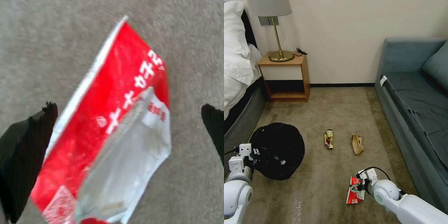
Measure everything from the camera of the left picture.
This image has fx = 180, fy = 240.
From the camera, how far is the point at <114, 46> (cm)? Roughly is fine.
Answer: approx. 17 centimetres
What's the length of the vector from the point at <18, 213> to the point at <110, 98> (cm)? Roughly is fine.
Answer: approx. 11 centimetres
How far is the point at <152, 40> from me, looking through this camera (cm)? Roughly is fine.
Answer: approx. 18 centimetres
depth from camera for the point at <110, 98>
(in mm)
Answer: approx. 167 millimetres
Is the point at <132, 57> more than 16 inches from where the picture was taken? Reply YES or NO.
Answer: NO
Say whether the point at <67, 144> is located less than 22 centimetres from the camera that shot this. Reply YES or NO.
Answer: YES
